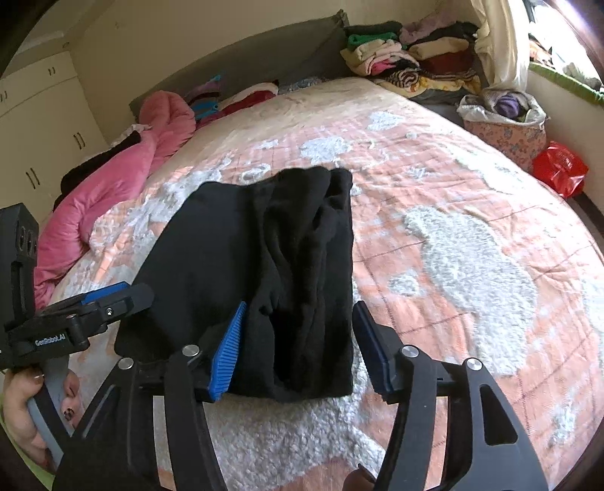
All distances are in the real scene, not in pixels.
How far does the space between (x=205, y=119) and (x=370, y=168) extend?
1.626 meters

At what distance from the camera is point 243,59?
1358 mm

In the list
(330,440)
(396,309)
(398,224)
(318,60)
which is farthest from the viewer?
(318,60)

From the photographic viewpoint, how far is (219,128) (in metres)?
1.042

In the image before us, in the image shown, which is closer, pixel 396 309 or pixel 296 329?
pixel 296 329

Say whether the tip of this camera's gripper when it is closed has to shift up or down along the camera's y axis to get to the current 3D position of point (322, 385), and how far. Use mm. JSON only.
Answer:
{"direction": "down", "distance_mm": 38}

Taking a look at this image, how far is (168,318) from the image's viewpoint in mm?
135

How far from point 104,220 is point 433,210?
0.772 metres

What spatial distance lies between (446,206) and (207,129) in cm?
139.6

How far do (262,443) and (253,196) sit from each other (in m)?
0.210

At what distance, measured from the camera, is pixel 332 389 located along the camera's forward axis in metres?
0.108

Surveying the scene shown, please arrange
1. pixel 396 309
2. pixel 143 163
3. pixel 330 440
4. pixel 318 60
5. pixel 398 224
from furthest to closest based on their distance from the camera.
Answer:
pixel 318 60 → pixel 143 163 → pixel 398 224 → pixel 396 309 → pixel 330 440

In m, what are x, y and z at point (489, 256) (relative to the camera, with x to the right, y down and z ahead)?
(0.156, 0.007, 0.144)

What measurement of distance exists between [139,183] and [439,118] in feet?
3.052

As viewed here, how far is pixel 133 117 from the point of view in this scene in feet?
5.501

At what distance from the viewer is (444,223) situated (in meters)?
0.187

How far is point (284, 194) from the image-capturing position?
0.195 m

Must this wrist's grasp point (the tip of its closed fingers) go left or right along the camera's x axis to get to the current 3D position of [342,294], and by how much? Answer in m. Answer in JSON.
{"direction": "right", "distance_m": 0.024}

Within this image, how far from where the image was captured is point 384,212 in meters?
0.226

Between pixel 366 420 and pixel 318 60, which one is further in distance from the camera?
pixel 318 60

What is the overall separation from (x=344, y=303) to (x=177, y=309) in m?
0.111

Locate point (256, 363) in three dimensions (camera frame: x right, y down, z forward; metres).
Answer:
(-0.021, 0.057, 0.103)

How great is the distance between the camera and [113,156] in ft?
2.177

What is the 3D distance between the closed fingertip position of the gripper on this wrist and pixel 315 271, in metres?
0.025

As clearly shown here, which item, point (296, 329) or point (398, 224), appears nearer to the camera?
point (296, 329)

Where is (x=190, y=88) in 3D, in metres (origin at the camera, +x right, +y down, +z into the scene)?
(-0.913, -1.327, 1.435)

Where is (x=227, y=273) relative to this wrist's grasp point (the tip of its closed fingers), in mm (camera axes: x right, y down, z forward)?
(-52, -19, 27)
